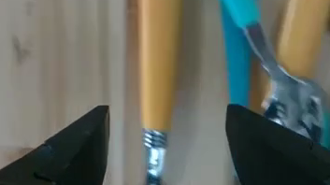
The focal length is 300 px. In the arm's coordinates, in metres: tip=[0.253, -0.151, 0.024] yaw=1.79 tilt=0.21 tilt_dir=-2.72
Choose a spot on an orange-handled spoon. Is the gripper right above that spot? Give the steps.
Orange-handled spoon: pixel (159, 55)
Going straight down, the gripper lands at: (167, 96)
Error right in the picture ≈ -0.004 m
Error up in the picture ≈ 0.019 m
Picture right, in the arm's axes = (cos(yaw), sin(yaw)) = (cos(1.79), sin(1.79)) = (-0.217, 0.976)
Picture up, in the arm's axes = (-sin(yaw), cos(yaw)) = (-0.976, -0.217)
Move = error right × picture right + error up × picture up = -0.004 × (-0.217, 0.976) + 0.019 × (-0.976, -0.217) = (-0.018, -0.008) m
Target = tip + move = (0.253, -0.151) + (-0.018, -0.008) = (0.235, -0.159) m
Length of the move = √((-0.018)² + (-0.008)²) = 0.01970 m
Lined up (within 0.02 m)? 0.01970 < 0.02, so yes
